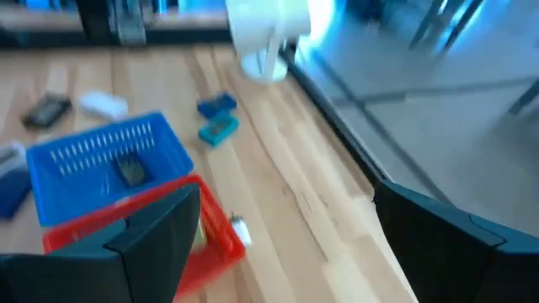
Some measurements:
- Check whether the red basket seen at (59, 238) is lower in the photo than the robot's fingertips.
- Yes.
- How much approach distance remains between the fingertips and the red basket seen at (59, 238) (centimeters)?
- About 11.5 cm, forward only.
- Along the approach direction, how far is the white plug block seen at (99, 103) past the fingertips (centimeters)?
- About 33.5 cm.
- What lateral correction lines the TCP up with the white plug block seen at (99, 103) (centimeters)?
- About 27.9 cm left.
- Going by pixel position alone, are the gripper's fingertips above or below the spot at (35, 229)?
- In the camera image, the gripper's fingertips are above the spot at (35, 229).
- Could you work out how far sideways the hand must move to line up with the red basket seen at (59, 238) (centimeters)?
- Probably 20.8 cm left.
